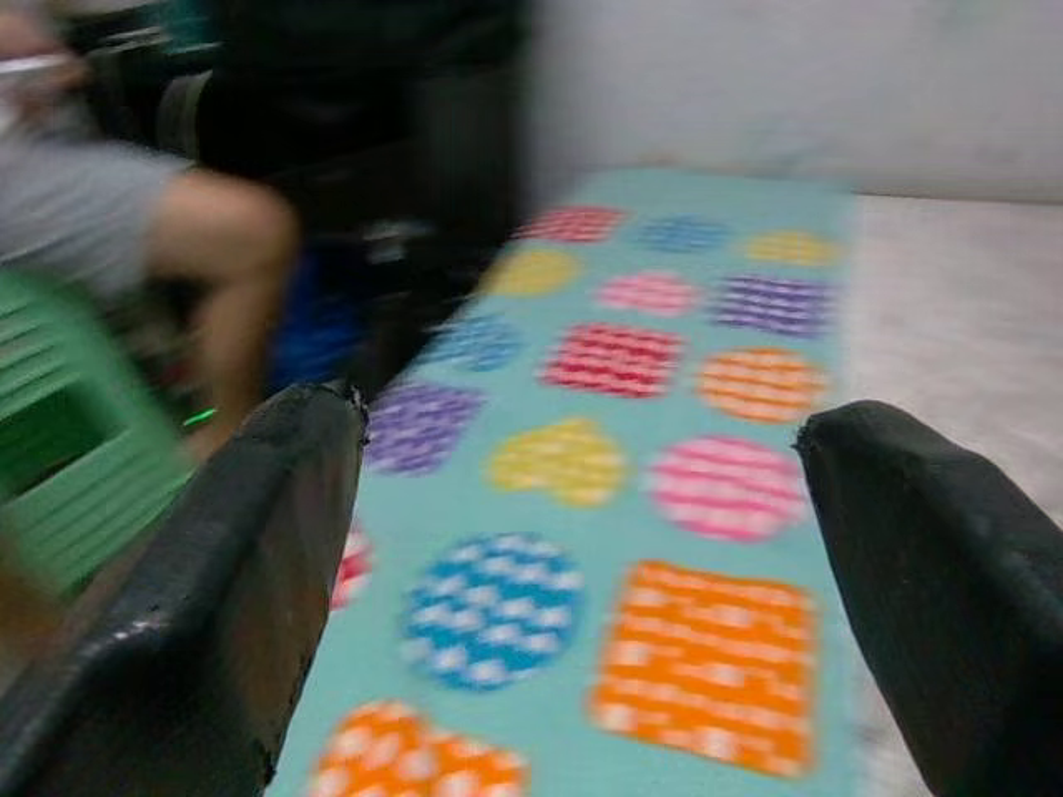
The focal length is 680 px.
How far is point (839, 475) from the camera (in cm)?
9.3
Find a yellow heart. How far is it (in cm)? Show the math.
Location: (570, 460)
Opposite edges: (502, 444), (623, 472)
Size in pixels = √((623 - 502)² + (472 - 444)²) = 124 px
Actual size ≈ 11.9 cm
Depth = focal length · actual size / size in pixels = 680 · 11.9 / 124 = 65.3 cm
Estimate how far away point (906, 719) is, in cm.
7.8
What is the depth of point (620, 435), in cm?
64.4
